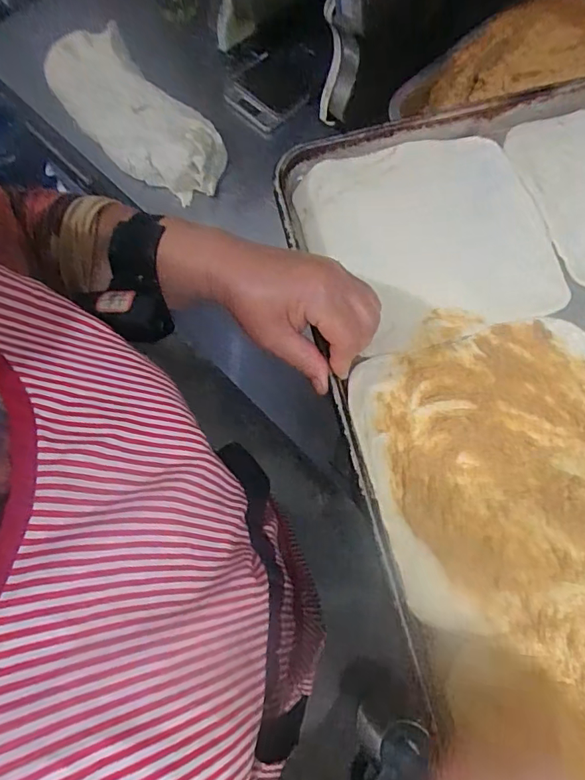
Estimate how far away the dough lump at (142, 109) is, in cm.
71.8
